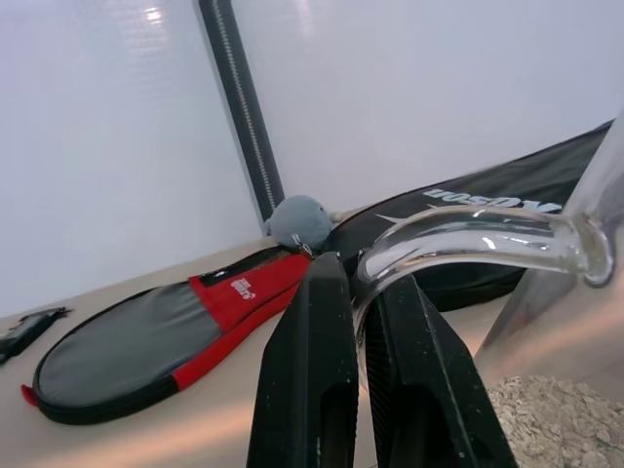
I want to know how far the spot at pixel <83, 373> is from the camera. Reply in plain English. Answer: Looks like 32 cm.
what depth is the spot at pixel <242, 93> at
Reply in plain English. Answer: It's roughly 69 cm from the lens.
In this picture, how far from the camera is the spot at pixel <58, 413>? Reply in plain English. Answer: Maybe 29 cm.
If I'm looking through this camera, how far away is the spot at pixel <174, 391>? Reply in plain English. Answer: That's 29 cm.
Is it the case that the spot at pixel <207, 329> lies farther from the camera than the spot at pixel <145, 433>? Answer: yes
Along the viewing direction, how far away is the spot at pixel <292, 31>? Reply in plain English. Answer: About 68 cm.
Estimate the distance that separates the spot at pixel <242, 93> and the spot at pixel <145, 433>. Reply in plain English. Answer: Roughly 58 cm in a straight line.
